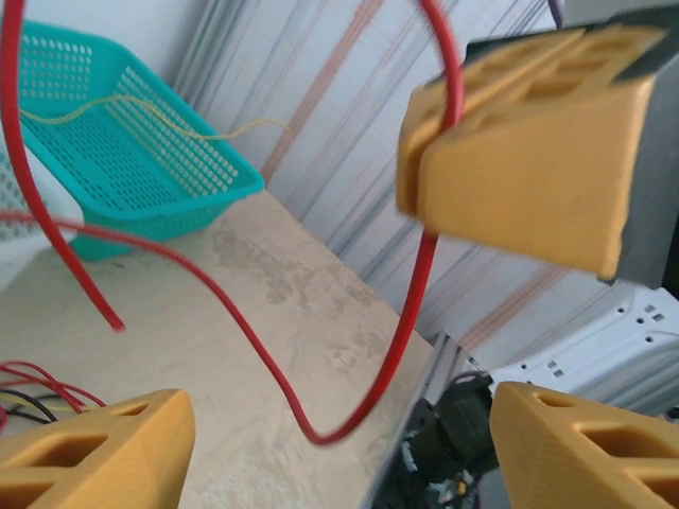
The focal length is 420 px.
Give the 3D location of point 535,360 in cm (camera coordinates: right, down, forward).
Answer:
(20.7, 11.2, 42.6)

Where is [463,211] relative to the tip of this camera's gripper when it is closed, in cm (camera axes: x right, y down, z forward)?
(2.2, -4.2, -1.9)

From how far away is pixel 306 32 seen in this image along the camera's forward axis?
2.466ft

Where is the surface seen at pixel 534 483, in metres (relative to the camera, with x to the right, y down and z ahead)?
(0.036, 0.042, 0.075)

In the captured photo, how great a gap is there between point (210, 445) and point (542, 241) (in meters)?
0.392

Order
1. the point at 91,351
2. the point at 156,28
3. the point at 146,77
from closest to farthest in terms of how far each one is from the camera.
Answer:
the point at 91,351
the point at 146,77
the point at 156,28

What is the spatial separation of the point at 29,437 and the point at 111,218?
1.138ft

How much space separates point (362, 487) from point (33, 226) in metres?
0.418

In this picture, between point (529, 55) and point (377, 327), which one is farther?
point (377, 327)

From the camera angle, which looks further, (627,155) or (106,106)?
(106,106)

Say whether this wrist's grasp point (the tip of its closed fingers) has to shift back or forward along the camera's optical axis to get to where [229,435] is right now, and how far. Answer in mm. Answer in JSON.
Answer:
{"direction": "forward", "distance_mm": 310}

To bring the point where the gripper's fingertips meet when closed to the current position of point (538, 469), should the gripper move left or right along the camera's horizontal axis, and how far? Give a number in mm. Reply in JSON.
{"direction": "right", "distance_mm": 36}

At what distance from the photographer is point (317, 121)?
789 millimetres

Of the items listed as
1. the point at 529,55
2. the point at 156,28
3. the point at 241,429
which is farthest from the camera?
the point at 156,28

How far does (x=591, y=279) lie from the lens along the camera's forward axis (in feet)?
2.182

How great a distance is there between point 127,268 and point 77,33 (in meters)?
0.364

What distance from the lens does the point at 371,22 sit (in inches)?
27.63

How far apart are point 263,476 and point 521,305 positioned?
1.733 ft

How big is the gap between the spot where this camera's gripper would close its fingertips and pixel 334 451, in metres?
0.412

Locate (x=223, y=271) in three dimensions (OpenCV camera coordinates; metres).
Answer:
(-0.152, 0.027, 0.563)

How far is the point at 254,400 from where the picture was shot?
1.469 ft

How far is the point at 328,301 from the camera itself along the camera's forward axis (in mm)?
653

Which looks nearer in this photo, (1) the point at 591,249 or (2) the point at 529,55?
(1) the point at 591,249

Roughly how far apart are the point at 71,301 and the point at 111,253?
0.070 metres

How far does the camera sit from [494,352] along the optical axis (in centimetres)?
76.3

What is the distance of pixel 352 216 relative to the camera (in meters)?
0.810

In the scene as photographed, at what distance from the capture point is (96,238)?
42.2 centimetres
